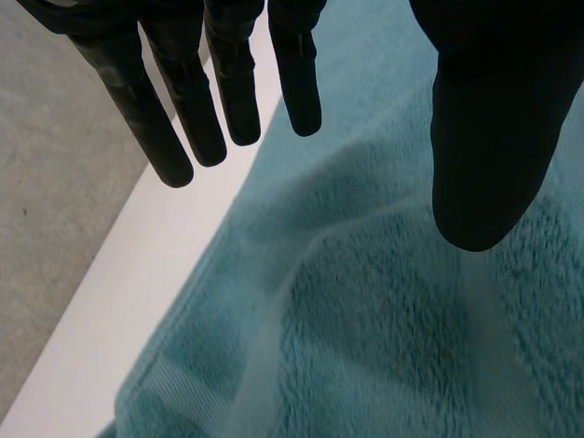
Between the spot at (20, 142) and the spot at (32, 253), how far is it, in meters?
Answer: 0.140 m
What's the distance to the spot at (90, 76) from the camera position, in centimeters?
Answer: 50.1 cm
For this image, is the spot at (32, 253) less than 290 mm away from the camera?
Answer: No
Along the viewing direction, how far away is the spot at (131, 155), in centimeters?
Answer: 54.1 cm
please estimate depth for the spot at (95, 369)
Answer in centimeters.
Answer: 36.4 cm
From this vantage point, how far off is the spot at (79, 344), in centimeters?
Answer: 41.4 cm
